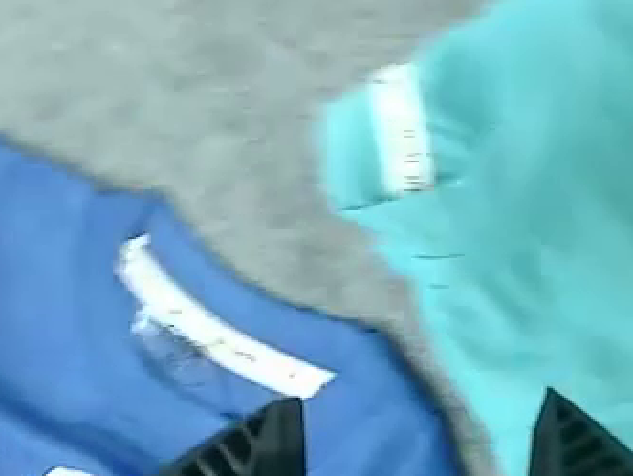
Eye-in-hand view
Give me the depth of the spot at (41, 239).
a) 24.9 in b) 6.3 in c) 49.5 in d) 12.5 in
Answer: d) 12.5 in
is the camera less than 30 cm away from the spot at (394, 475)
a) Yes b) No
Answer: a) Yes
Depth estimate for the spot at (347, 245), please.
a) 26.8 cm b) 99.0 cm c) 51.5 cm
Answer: a) 26.8 cm
